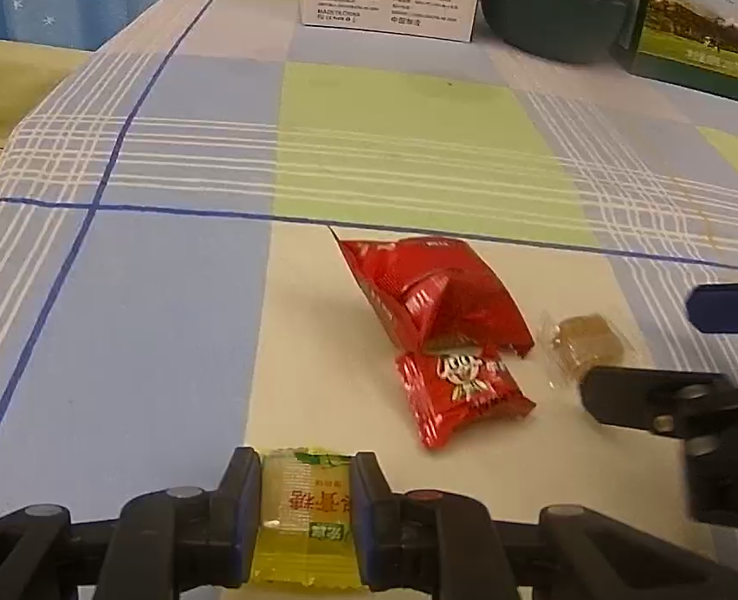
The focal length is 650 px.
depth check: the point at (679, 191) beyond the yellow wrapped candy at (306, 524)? yes
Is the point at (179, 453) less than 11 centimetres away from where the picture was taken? no
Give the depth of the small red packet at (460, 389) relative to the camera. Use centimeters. 19.0 centimetres
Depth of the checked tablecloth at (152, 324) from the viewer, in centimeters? 21.1 centimetres
